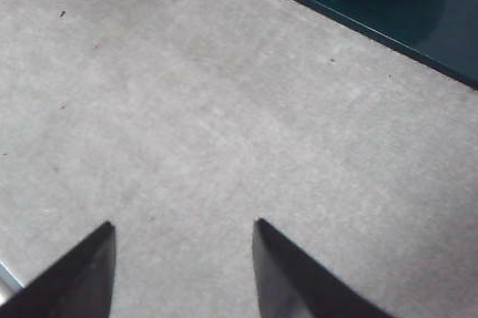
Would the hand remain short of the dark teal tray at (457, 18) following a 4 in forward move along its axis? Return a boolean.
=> true
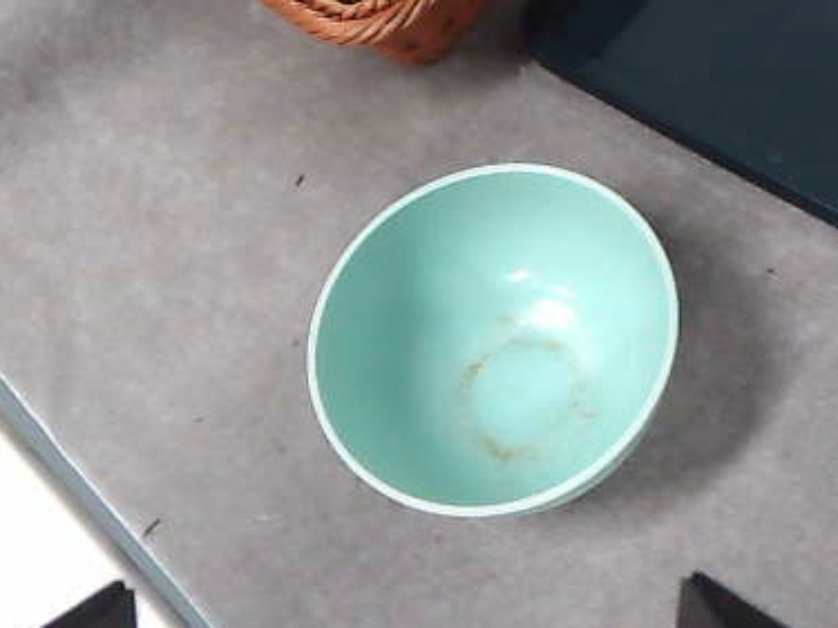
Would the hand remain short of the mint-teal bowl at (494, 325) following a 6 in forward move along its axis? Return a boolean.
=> true
